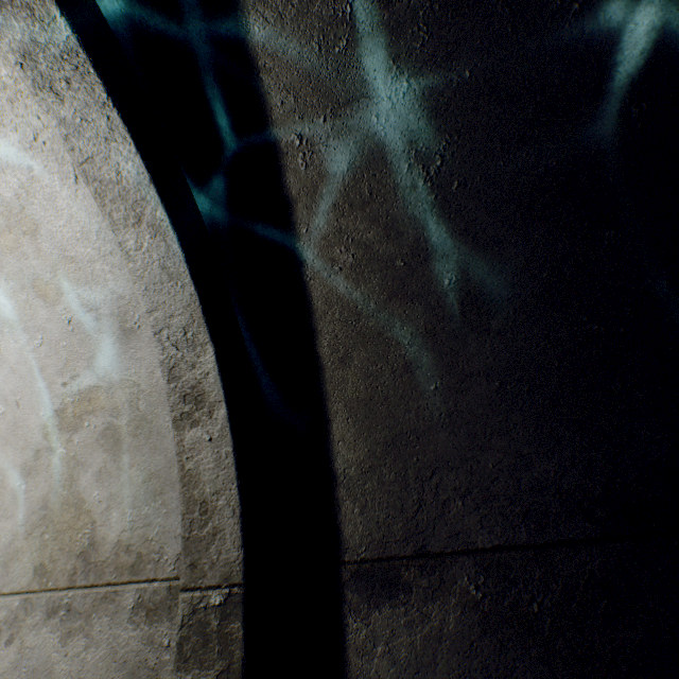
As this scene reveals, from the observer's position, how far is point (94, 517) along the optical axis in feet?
5.49

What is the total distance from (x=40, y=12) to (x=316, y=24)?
0.84 meters

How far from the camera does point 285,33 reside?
1.17 metres

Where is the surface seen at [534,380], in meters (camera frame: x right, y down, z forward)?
(0.69, 0.14, 1.20)

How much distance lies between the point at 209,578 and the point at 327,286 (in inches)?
45.0

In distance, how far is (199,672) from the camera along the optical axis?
1073 mm

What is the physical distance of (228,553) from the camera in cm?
119

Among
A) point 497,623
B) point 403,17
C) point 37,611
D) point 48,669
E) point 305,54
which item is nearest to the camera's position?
point 497,623

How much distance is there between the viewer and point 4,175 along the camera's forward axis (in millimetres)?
1509

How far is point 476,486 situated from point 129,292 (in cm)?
171

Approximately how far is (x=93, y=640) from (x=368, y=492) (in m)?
1.38

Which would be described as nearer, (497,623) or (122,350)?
(497,623)

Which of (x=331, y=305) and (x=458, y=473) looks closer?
(x=458, y=473)

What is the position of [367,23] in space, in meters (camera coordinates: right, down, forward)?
(0.09, -1.05, 1.13)

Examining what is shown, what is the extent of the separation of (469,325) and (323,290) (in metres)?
0.59

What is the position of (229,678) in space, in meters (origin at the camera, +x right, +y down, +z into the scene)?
(-0.34, 1.04, 1.04)

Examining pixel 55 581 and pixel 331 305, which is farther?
pixel 55 581

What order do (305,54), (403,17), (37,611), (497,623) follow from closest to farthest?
(497,623) → (403,17) → (305,54) → (37,611)

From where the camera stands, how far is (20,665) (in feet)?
5.01

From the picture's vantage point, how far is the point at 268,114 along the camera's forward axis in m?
1.28

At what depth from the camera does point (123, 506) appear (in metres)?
1.63

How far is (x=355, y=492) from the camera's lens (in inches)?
51.6

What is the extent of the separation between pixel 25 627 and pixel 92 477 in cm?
71
